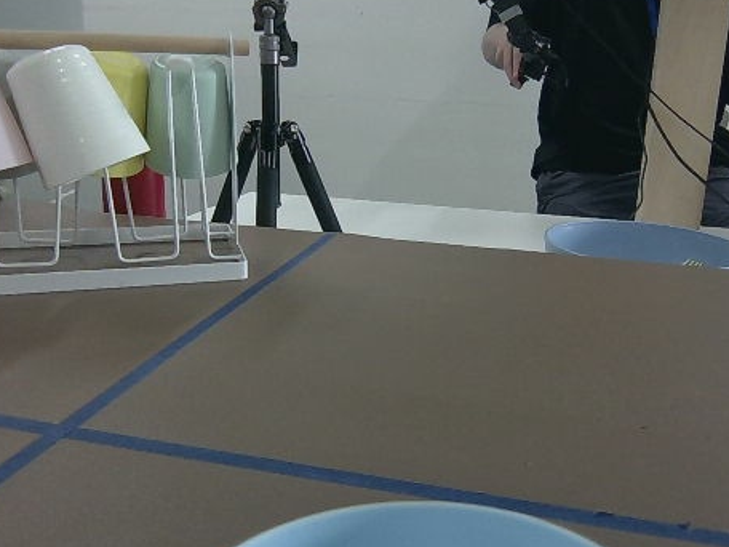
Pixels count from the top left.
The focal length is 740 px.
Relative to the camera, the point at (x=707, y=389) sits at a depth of 39.6 cm.
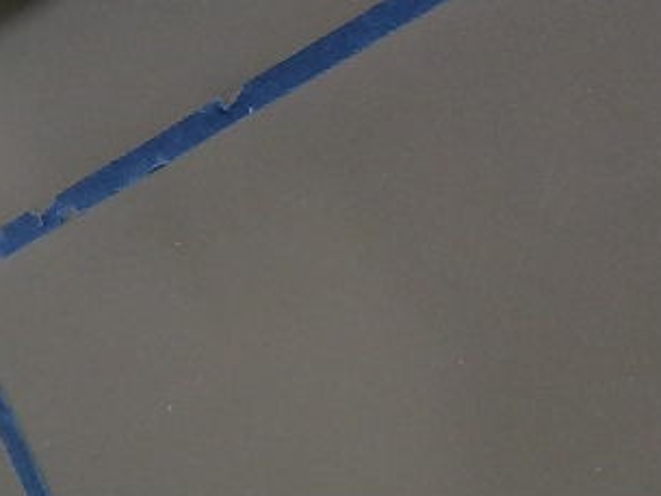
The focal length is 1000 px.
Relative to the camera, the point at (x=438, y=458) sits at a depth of 32.1 cm.
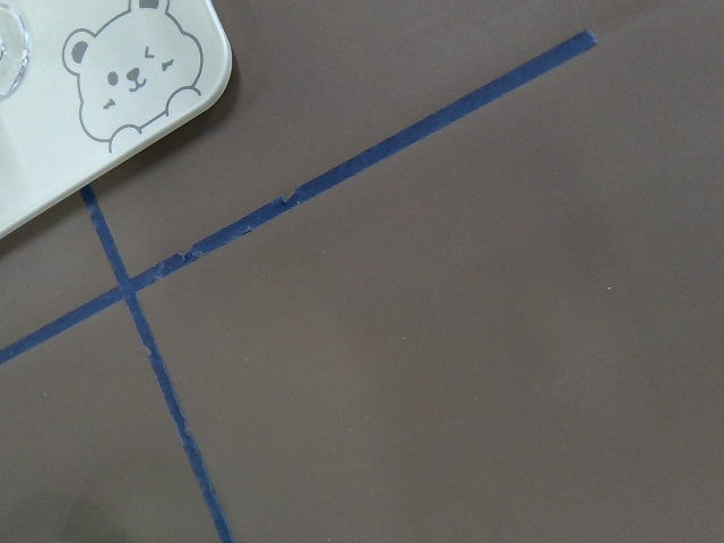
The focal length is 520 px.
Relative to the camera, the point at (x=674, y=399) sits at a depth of 27.2 cm.
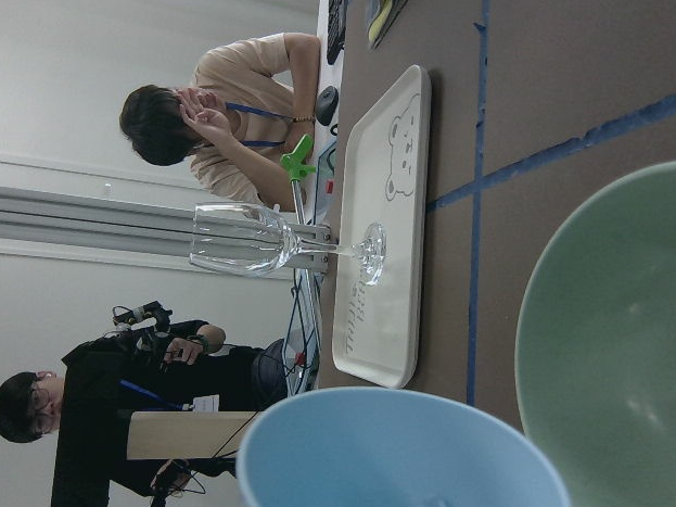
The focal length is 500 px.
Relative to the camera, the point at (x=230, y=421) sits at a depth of 126.5 cm.
